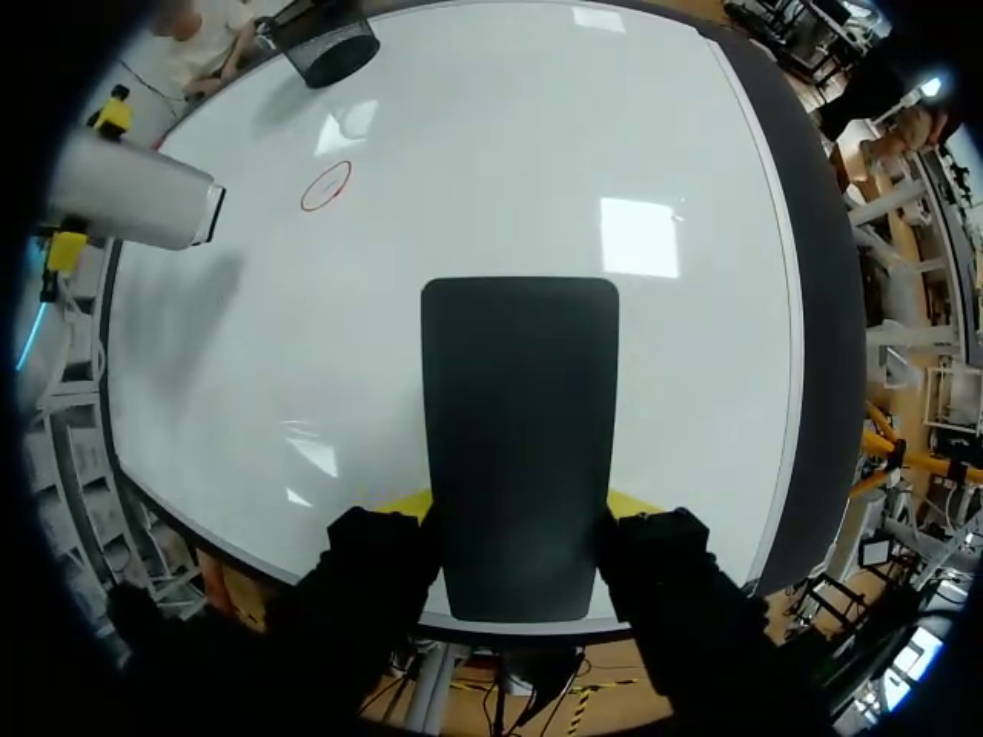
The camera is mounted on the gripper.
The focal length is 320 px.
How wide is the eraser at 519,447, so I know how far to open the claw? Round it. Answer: Roughly 2in.
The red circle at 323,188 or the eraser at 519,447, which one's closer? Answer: I'd say the eraser.
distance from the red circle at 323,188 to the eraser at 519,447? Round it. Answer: Around 9in, point to point.
